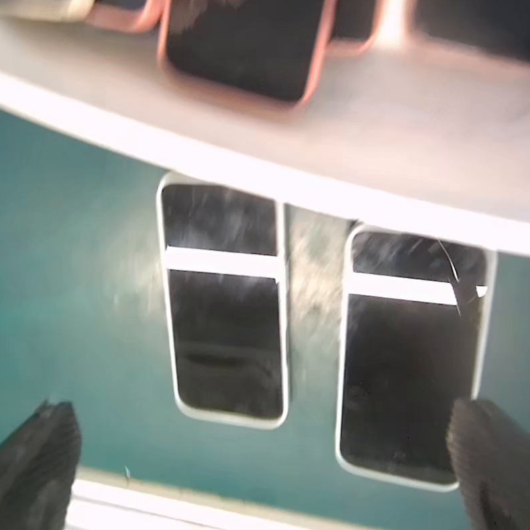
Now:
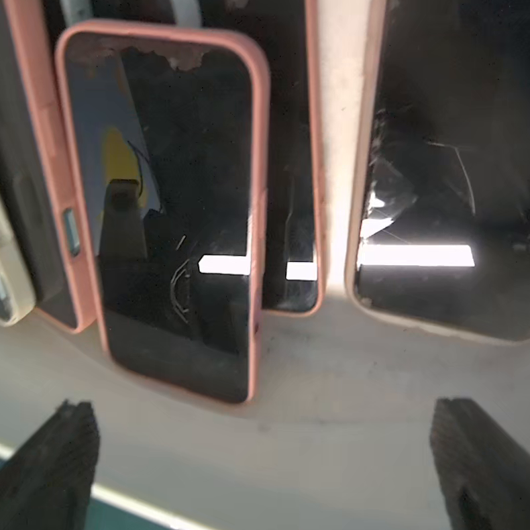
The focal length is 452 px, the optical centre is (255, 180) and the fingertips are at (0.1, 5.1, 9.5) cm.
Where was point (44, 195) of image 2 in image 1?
out of view
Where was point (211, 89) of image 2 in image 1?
out of view
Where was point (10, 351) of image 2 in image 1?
[48, 53]
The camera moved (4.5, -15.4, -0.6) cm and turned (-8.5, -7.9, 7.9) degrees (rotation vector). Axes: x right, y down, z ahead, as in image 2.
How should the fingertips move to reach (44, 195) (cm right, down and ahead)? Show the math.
In image 1: out of view, so can't triangulate
Depth ≈ 17.7 cm
Right of the camera = (x - centre x) · depth / focal length = (44 - 255) · 17.7 / 452 = -8.3 cm
Down from the camera = (y - centre y) · depth / focal length = (195 - 180) · 17.7 / 452 = 0.6 cm
Offset = (right, down, depth) - fingertips = (-8.3, 0.6, 17.7) - (0.1, 5.1, 9.5) = (-8.4, -4.5, 8.2) cm
Would closing now pinch that exact spot? no
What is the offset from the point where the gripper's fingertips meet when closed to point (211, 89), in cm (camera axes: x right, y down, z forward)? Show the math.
In image 1: out of view, so can't triangulate
Depth ≈ 14.4 cm
Right of the camera ≈ -1.4 cm
Down from the camera ≈ -2.7 cm
Offset = (right, down, depth) - fingertips = (-1.4, -2.7, 14.4) - (0.1, 5.1, 9.5) = (-1.5, -7.8, 4.9) cm
Would closing now pinch that exact spot? no
